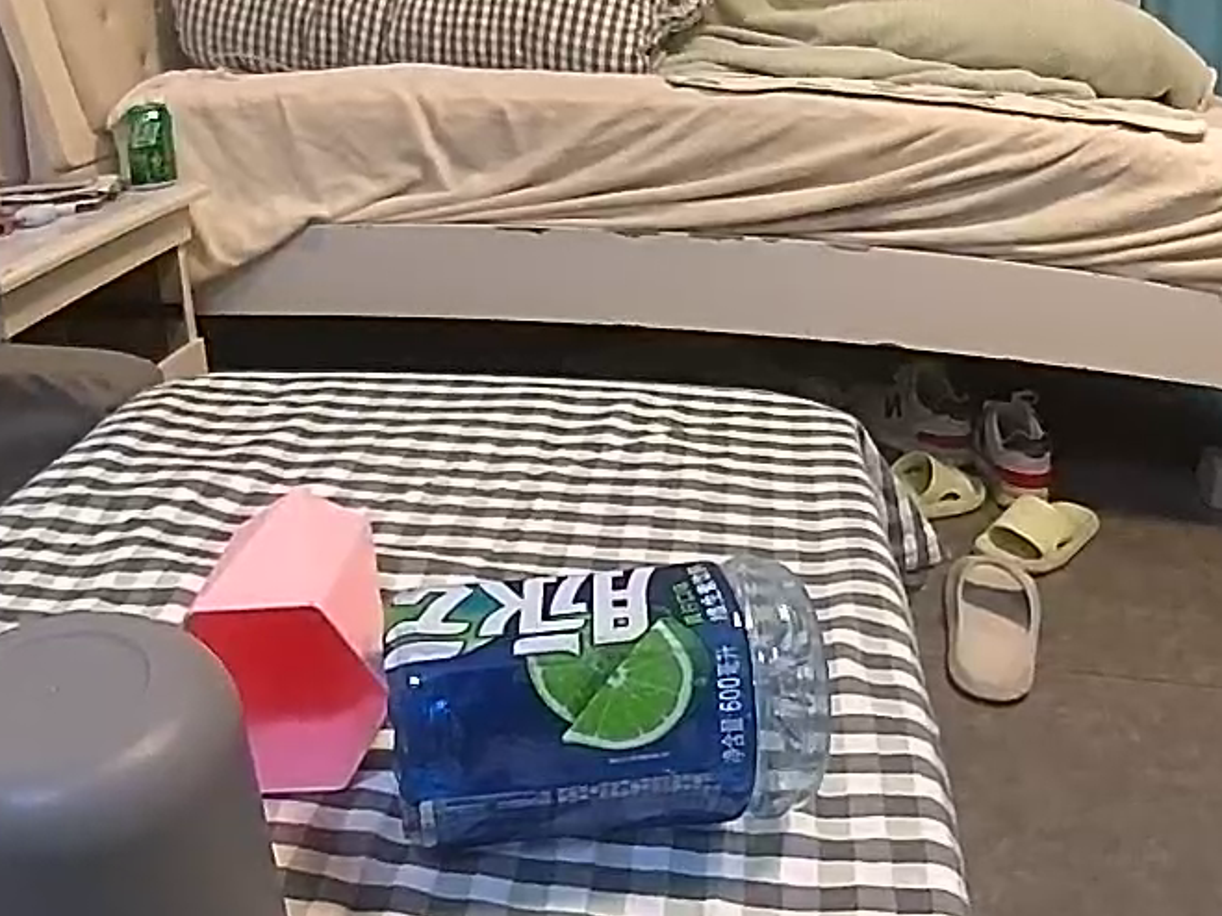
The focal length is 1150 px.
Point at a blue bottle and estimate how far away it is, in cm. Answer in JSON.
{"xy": [635, 692], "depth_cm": 27.6}
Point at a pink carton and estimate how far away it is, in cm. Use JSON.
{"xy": [284, 609], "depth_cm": 30.5}
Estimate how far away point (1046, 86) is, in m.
1.66
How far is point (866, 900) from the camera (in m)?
0.28
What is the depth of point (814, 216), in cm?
141.0
